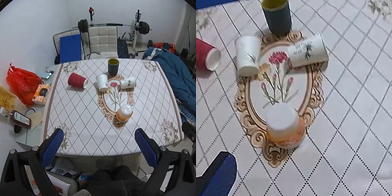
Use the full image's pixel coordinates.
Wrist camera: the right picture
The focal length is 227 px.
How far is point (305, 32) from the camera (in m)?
0.624
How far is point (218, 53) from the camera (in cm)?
56.8
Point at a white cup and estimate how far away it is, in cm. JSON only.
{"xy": [248, 55], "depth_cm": 52.3}
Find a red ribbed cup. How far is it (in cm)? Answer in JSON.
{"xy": [198, 53], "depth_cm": 53.0}
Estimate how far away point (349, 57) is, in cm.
57.4
